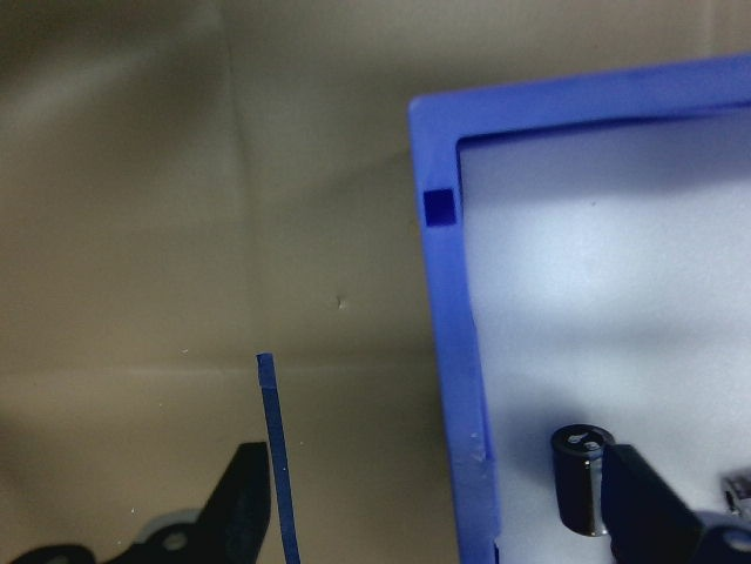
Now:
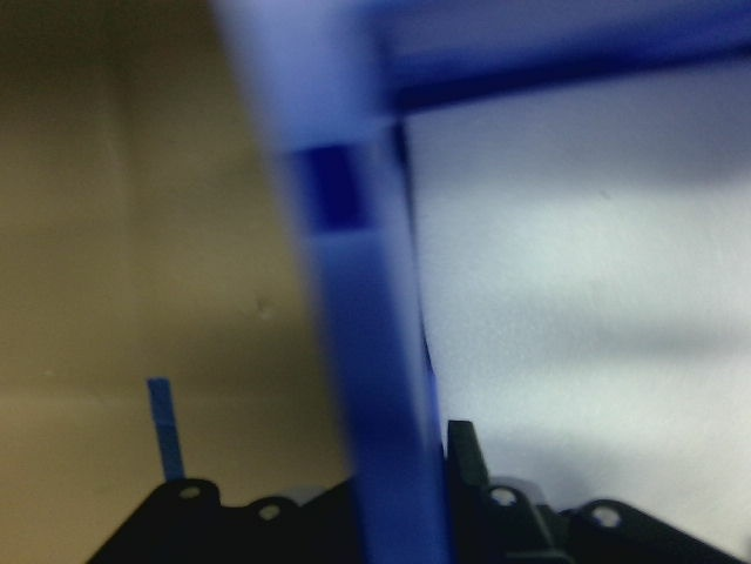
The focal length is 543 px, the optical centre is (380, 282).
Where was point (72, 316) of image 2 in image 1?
[201, 309]
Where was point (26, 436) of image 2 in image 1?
[164, 399]
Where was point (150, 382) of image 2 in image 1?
[259, 356]
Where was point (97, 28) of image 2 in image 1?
[225, 103]
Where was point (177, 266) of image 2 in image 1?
[279, 270]
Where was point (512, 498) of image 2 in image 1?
on the gripper
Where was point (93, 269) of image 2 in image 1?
[218, 274]
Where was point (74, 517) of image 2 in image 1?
[198, 461]
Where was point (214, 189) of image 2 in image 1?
[306, 214]
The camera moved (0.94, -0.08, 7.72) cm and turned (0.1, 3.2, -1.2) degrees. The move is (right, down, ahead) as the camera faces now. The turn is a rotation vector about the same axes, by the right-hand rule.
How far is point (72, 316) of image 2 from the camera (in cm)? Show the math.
In image 1: (201, 309)
Lens distortion: small
Without the rotation = (201, 309) rotated by (-0.1, -3.2, 1.2) degrees = (166, 306)
Disparity in x = 166 - 72 = 94 px
Pixels from centre = 166 - 380 = -214 px
Depth = (focal length × move right - pixels from centre × move ahead) / disparity = (543 × 0.94 - (-214) × 7.72) / 94 = (510.42 - (-1652.08)) / 94 = 2162.5 / 94 = 23.0 cm
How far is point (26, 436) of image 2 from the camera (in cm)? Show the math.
In image 1: (164, 399)
Lens distortion: small
Without the rotation = (164, 399) rotated by (-0.1, -3.2, 1.2) degrees = (125, 398)
Disparity in x = 125 - 26 = 99 px
Pixels from centre = 125 - 380 = -255 px
Depth = (focal length × move right - pixels from centre × move ahead) / disparity = (543 × 0.94 - (-255) × 7.72) / 99 = (510.42 - (-1968.6)) / 99 = 2479.02 / 99 = 25.0 cm
